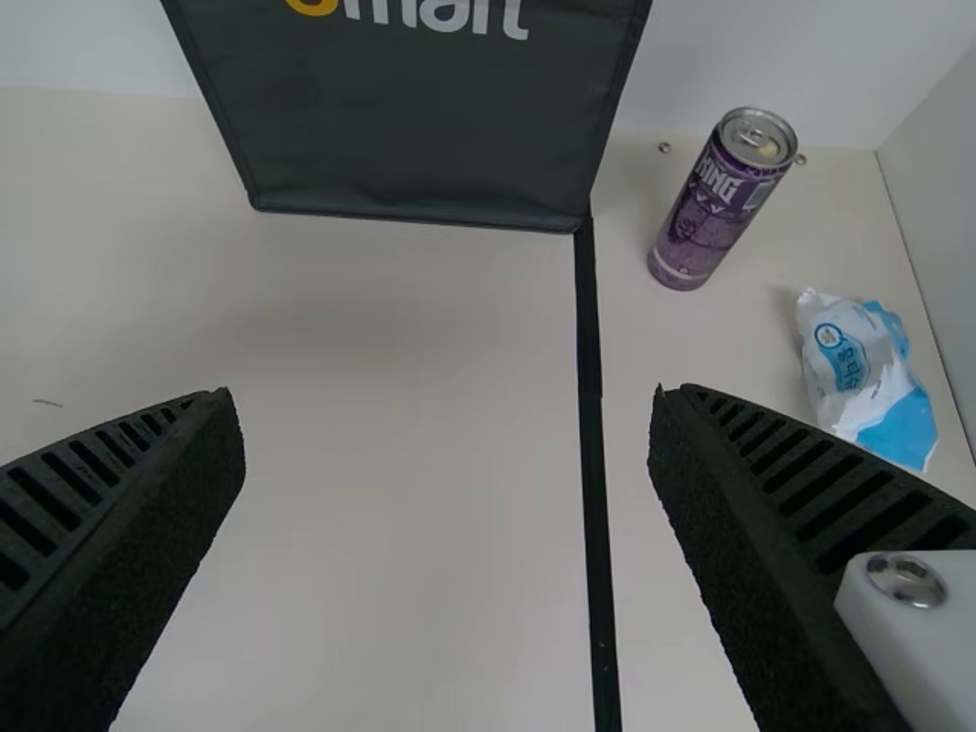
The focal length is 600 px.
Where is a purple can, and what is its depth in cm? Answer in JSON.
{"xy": [719, 200], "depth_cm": 41.9}
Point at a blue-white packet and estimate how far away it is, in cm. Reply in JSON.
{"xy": [866, 374], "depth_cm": 44.1}
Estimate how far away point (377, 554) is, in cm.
41.4
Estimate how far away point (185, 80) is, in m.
0.56
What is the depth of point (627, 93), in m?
0.57
